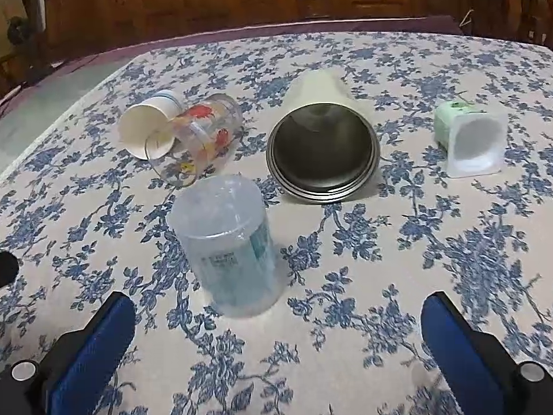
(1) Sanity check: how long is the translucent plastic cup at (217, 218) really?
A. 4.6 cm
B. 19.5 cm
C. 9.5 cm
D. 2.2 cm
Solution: C
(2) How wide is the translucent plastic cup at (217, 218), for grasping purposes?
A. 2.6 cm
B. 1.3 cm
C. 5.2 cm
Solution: C
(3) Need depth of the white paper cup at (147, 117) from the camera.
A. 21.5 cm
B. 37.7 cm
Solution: B
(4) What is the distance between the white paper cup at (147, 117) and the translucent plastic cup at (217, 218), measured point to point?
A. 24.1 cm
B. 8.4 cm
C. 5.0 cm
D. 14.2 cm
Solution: A
